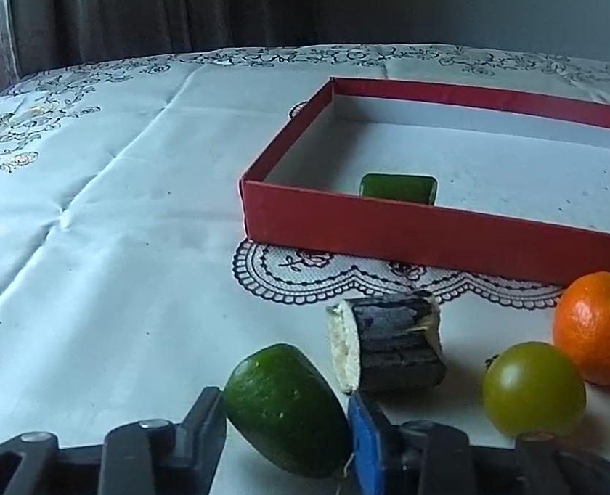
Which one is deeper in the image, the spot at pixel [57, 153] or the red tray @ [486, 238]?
the spot at pixel [57, 153]
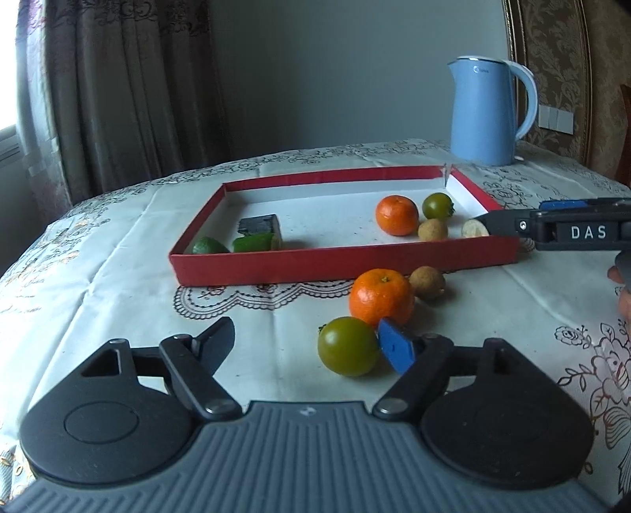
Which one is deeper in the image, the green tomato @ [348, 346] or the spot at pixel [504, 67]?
the spot at pixel [504, 67]
